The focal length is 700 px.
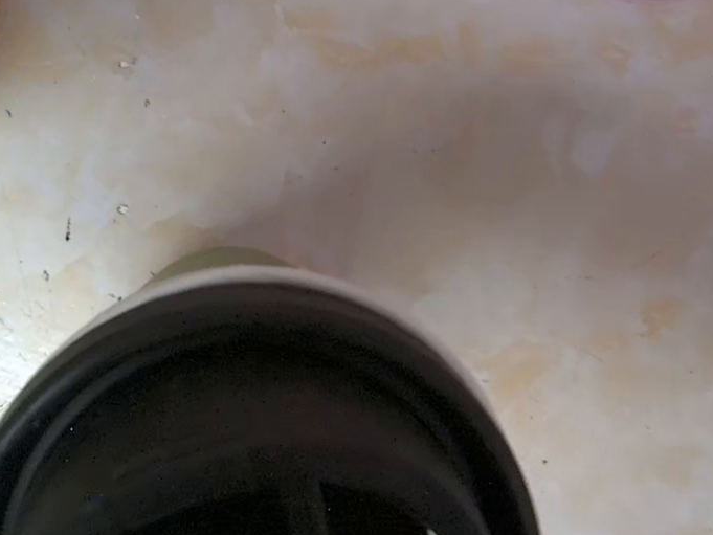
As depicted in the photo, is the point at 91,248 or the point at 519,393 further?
the point at 519,393

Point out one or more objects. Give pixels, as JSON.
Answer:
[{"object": "black lid", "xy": [254, 421]}]

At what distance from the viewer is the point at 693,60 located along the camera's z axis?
9.12 inches

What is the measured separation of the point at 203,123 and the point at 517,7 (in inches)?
3.88

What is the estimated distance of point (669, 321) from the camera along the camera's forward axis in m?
0.245

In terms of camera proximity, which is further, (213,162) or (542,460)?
(542,460)

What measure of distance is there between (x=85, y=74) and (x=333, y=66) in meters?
0.072

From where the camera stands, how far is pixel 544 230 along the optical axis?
0.230 meters

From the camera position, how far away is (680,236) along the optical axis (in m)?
0.240

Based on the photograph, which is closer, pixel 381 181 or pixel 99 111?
pixel 99 111

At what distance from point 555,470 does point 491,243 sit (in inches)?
2.96

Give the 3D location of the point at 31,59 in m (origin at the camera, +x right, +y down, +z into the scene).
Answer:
(-0.094, -0.056, 0.189)

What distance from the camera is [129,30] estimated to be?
7.63 inches

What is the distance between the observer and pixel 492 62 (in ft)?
0.716

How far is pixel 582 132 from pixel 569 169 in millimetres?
11

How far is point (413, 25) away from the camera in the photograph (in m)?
0.211

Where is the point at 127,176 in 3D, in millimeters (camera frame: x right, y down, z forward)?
(-69, -26, 200)

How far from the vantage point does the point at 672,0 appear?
0.730 feet
